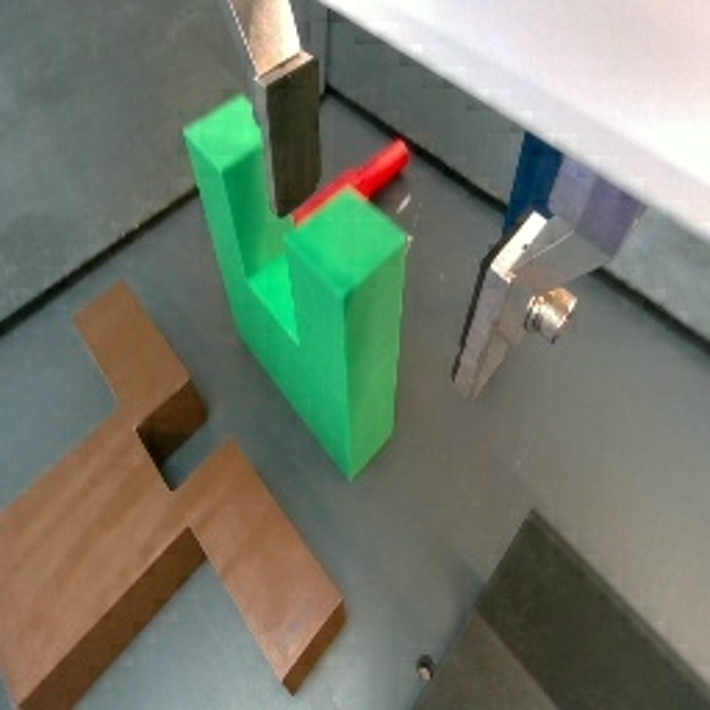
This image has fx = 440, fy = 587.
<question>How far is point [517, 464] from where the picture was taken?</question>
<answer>Depth: 21 cm.</answer>
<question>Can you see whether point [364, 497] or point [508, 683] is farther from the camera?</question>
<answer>It's point [364, 497].</answer>
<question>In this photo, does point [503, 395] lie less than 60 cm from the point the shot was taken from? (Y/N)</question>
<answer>Y</answer>
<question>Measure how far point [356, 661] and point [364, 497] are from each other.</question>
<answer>The distance is about 5 cm.</answer>
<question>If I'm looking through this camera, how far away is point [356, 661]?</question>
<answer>It's about 18 cm away.</answer>
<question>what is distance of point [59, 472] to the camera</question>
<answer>About 19 cm.</answer>
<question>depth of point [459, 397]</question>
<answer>23 cm.</answer>
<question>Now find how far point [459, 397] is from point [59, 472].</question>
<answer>They're about 19 cm apart.</answer>
